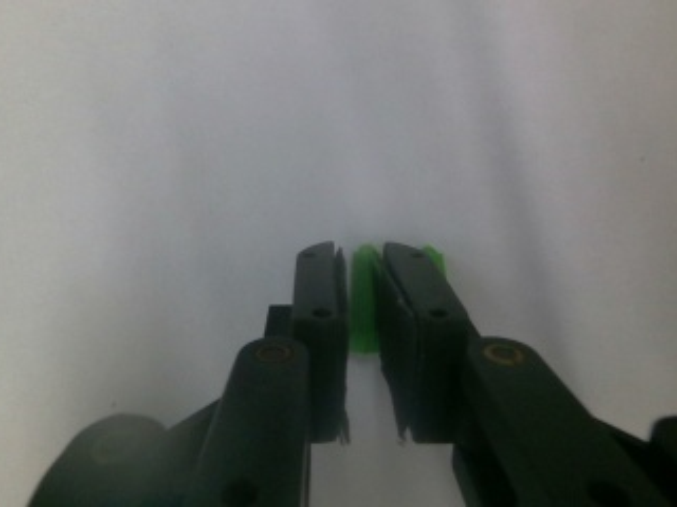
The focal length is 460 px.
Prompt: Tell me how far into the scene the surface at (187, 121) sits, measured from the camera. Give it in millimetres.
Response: 117 millimetres

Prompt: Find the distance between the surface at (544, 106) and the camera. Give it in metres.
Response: 0.111 metres

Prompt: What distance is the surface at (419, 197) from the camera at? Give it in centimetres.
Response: 11.2 centimetres

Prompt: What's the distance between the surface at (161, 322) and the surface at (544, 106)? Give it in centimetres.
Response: 10.7 centimetres

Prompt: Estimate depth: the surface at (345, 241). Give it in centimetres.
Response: 11.2 centimetres

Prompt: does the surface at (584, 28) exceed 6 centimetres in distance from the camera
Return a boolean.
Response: True

